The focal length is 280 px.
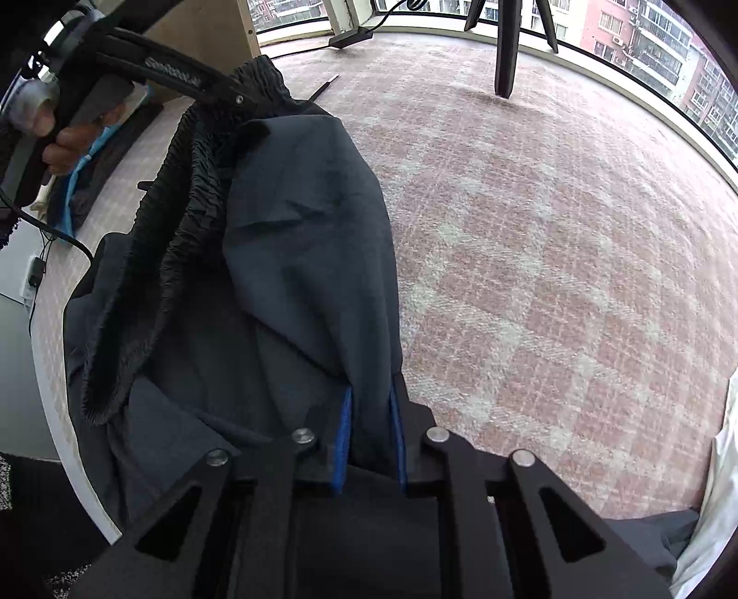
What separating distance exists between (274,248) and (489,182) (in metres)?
0.119

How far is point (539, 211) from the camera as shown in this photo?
4.82 inches

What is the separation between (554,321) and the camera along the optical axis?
0.108m

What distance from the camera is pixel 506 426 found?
3.99 inches

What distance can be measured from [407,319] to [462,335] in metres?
0.025

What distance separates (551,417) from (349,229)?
12.3 centimetres

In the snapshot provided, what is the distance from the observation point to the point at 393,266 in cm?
12.5

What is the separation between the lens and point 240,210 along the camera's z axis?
0.134m

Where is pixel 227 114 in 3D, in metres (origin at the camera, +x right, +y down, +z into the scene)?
(-0.082, -0.114, 0.122)

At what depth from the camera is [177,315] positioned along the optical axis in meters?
0.146

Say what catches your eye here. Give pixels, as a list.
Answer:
- waistband [185,194]

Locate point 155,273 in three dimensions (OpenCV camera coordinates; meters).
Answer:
(-0.154, -0.025, 0.162)

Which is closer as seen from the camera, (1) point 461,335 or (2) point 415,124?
(1) point 461,335

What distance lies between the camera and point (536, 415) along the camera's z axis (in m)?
0.099

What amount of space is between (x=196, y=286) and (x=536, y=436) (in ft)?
0.637

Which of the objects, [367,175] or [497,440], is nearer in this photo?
[497,440]

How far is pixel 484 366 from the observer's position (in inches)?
4.36
